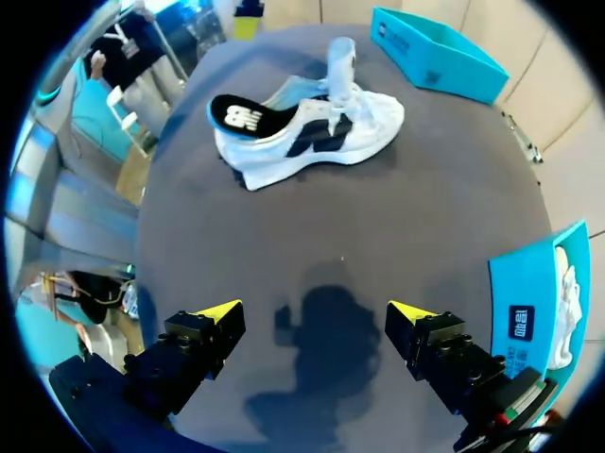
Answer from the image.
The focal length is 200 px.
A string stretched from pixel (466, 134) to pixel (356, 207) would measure 320 mm.
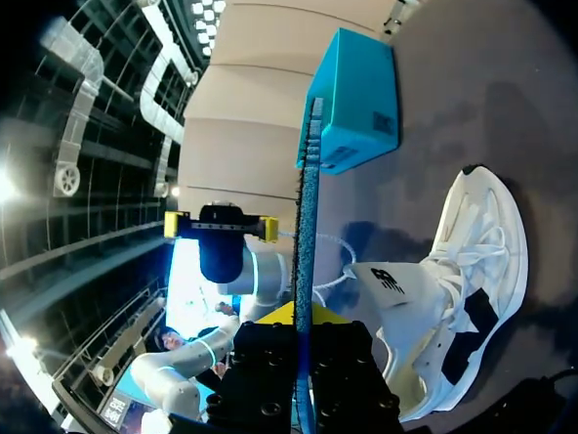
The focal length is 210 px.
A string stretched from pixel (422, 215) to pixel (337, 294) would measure 367 mm.
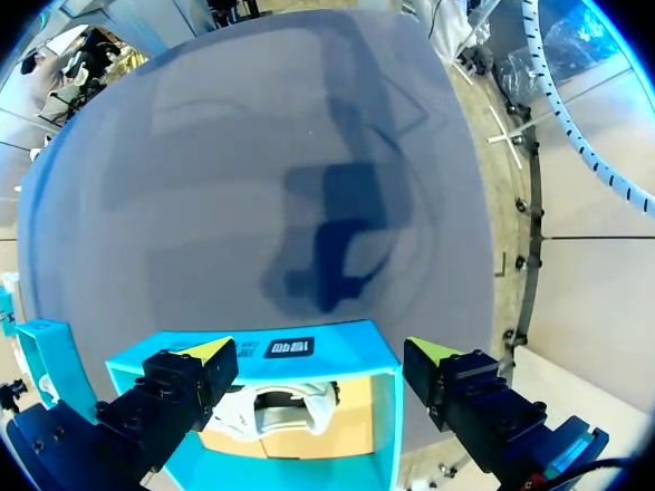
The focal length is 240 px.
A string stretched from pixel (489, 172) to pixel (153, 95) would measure 1580 mm.
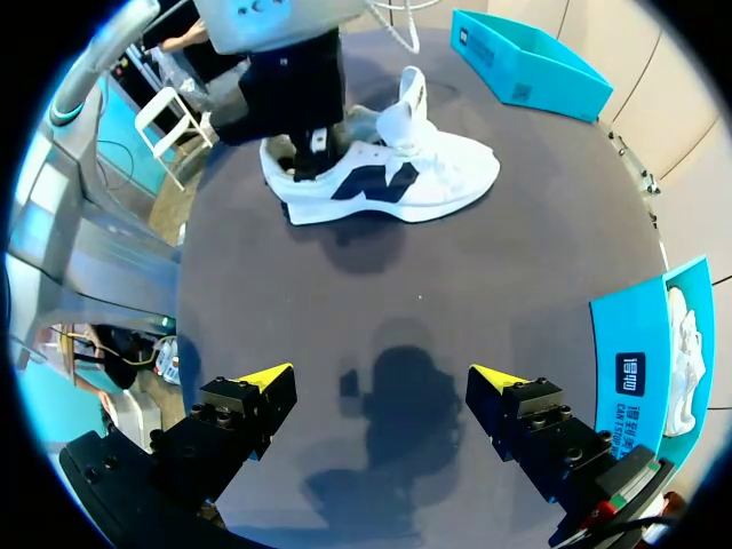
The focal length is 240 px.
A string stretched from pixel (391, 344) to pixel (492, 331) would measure 119 mm.
